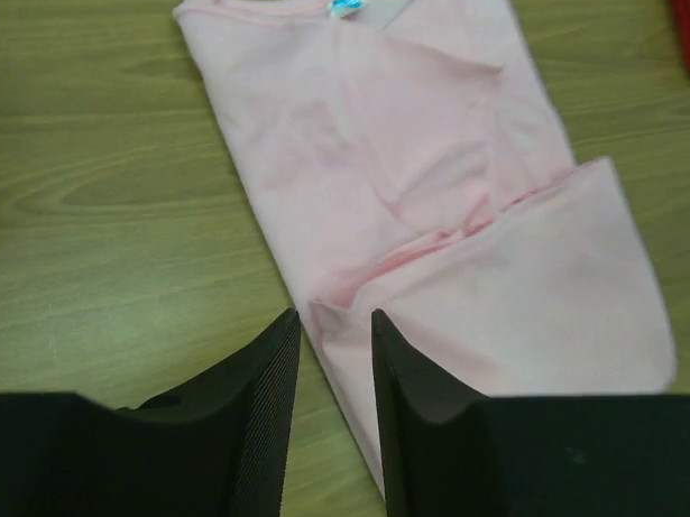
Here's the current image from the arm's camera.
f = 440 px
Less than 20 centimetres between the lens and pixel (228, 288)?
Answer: No
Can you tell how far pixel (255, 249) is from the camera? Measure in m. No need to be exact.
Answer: Around 0.28 metres.
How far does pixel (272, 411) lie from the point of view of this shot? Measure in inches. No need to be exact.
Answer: Roughly 4 inches.
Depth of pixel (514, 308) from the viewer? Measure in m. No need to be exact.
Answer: Estimated at 0.30 metres.
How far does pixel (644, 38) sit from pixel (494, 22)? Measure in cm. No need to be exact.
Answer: Roughly 18 centimetres.
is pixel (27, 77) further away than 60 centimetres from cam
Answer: No
